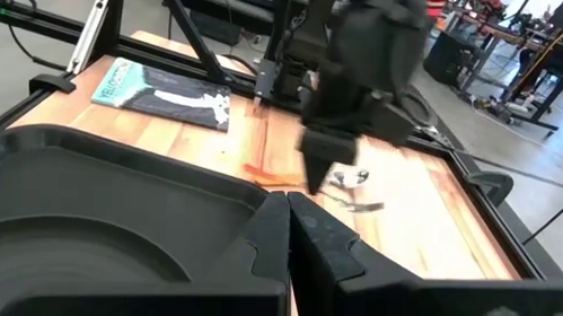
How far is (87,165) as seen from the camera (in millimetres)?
423

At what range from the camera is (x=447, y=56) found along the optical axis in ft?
15.421

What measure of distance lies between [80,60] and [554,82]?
5133mm

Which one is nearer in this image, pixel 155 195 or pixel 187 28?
pixel 155 195

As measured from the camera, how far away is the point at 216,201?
45.2 centimetres

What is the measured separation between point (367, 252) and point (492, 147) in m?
3.918

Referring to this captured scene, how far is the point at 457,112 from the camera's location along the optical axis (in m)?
4.034

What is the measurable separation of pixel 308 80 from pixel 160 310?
0.741 metres

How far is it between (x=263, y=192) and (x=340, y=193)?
15.1 centimetres

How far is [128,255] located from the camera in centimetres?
34.4

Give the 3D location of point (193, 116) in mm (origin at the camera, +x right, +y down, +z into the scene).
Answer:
(-145, -68, 589)

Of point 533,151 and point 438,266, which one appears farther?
point 533,151

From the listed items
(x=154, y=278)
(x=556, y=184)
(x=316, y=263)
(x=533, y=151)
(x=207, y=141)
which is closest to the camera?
(x=316, y=263)

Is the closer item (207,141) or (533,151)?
(207,141)

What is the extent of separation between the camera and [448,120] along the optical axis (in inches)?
146.56

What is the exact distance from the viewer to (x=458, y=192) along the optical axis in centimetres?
69.7

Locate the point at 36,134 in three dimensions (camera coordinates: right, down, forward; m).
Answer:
(-0.296, -0.028, 0.418)

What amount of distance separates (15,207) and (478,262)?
1.925 ft

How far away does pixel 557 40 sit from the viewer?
152.04 inches

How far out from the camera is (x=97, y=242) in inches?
13.44

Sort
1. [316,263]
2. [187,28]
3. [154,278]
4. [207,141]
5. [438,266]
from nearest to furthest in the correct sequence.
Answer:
[316,263] < [154,278] < [438,266] < [207,141] < [187,28]

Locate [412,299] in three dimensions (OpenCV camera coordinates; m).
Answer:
(0.014, 0.016, 0.042)

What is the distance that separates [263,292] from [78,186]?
42.3cm
